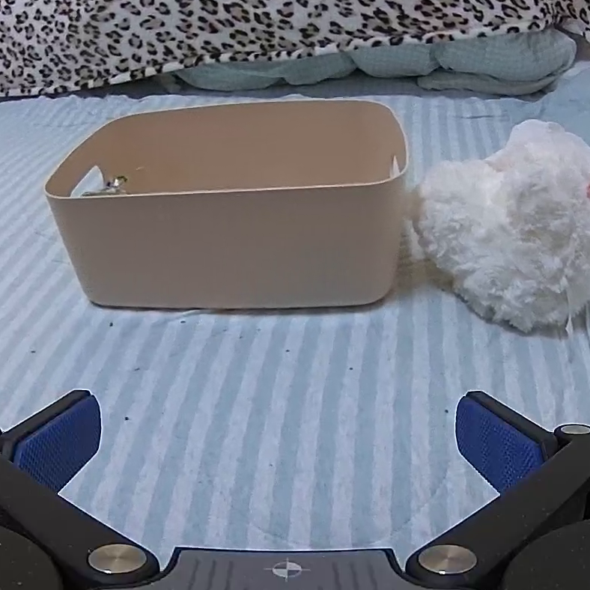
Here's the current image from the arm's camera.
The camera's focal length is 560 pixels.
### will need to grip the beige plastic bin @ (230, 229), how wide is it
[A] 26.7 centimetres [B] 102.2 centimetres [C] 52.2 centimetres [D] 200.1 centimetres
A

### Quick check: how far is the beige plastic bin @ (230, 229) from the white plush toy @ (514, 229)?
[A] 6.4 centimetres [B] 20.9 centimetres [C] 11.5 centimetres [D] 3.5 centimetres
B

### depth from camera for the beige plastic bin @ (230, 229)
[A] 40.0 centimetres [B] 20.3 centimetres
A

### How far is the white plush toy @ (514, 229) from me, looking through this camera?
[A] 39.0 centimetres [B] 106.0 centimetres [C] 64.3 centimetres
A

